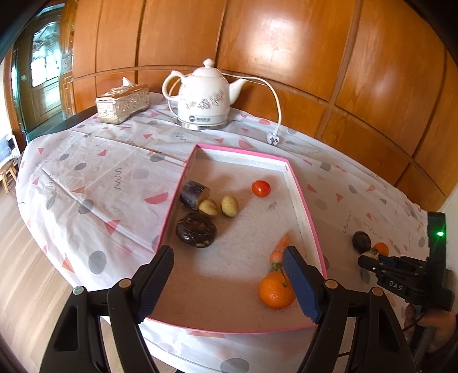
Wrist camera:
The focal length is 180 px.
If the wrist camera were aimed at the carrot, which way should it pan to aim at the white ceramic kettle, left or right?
Left

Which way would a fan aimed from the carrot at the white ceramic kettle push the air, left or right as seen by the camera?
Left

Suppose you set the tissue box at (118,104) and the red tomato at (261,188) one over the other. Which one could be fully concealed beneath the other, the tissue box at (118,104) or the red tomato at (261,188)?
The red tomato

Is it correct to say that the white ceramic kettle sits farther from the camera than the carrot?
Yes

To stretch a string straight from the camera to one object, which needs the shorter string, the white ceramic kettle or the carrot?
The carrot

